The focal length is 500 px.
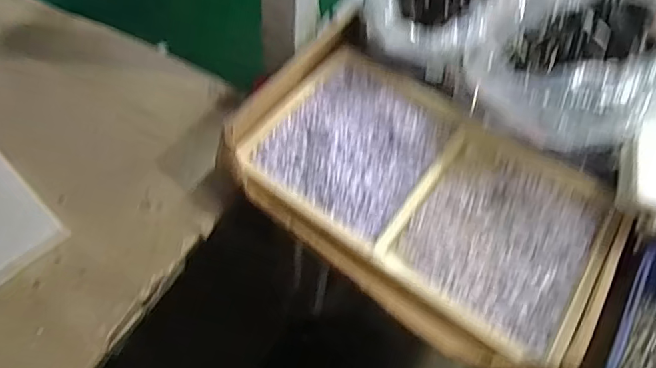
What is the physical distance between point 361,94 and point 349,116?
3.8 centimetres

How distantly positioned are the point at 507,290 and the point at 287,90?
27.7 centimetres

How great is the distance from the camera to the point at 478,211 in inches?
18.48

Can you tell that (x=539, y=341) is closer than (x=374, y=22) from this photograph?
Yes

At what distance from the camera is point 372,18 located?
1.603ft

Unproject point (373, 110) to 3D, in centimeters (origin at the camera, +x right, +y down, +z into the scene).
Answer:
(4.7, -7.6, 50.6)

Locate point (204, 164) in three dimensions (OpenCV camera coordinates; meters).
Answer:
(-0.122, -0.020, 0.490)

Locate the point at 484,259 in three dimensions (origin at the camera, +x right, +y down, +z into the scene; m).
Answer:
(0.138, 0.066, 0.444)

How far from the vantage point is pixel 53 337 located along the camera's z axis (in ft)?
1.309

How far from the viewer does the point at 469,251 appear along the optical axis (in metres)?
0.447

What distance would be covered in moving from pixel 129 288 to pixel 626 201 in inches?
16.74

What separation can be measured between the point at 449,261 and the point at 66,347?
32.1cm

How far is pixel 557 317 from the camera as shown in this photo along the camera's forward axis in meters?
0.418

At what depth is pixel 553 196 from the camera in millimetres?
478

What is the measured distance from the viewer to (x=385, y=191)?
0.469 metres

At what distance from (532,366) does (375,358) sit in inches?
19.99

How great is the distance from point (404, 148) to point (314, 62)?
0.131 m

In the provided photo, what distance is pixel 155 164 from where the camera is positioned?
492 mm

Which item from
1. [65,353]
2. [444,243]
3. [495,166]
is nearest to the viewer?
[65,353]

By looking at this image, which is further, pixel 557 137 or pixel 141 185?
pixel 141 185

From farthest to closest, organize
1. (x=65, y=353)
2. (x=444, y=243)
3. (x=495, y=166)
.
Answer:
1. (x=495, y=166)
2. (x=444, y=243)
3. (x=65, y=353)

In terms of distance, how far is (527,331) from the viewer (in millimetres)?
411

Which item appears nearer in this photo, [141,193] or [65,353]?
[65,353]
